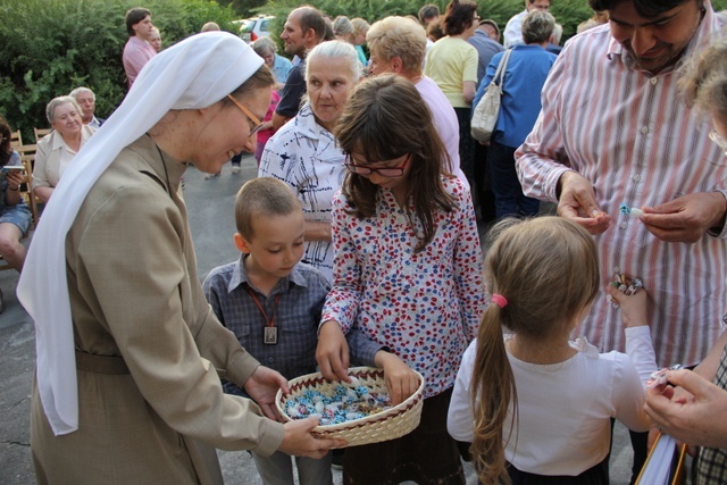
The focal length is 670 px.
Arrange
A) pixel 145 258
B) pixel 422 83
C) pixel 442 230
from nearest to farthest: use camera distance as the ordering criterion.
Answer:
pixel 145 258, pixel 442 230, pixel 422 83

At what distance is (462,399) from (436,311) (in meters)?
0.40

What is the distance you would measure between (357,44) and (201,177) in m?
3.00

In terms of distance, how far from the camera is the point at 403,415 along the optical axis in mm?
2027

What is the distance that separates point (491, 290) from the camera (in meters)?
1.94

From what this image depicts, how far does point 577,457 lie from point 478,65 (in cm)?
539

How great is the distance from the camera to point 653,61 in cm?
203

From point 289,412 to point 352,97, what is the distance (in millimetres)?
1102

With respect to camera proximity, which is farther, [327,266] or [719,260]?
[327,266]

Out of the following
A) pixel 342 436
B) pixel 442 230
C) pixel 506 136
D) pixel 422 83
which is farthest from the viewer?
pixel 506 136

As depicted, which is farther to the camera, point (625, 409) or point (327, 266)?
point (327, 266)

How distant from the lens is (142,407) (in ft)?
6.08

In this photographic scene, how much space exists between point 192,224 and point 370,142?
5766 millimetres

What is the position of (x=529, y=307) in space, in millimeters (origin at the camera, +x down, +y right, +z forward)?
(175, 450, 1801)

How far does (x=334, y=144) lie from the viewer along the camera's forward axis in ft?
10.3

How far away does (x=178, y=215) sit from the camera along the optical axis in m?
1.75

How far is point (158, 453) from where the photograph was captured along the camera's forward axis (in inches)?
74.2

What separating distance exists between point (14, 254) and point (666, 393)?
210 inches

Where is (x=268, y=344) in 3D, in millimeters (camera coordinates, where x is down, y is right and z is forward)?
(395, -367, 2572)

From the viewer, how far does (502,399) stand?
1.81 meters

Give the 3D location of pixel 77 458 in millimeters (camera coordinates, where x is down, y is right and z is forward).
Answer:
(593, -785, 1828)

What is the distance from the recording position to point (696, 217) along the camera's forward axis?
1.89m
